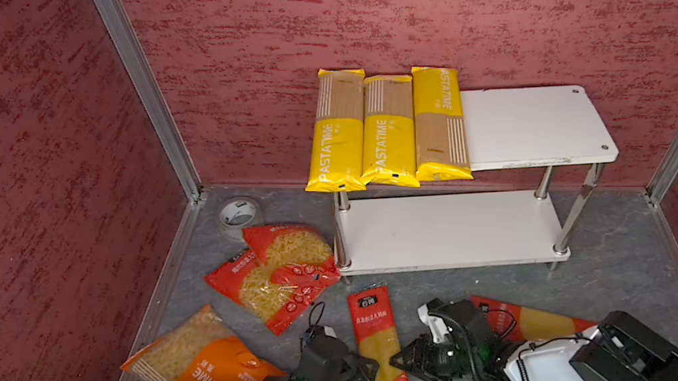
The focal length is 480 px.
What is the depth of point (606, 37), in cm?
95.0
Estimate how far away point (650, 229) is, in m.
1.171
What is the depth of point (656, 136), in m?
1.150
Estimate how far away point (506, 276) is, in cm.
107.0
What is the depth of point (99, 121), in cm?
89.4
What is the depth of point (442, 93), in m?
0.875
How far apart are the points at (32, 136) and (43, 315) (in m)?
0.273
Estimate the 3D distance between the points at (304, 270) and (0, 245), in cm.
46.6
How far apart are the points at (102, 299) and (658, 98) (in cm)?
121.2
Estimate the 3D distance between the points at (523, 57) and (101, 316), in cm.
95.3
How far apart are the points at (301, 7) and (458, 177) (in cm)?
45.6
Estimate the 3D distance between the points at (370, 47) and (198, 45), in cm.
34.6
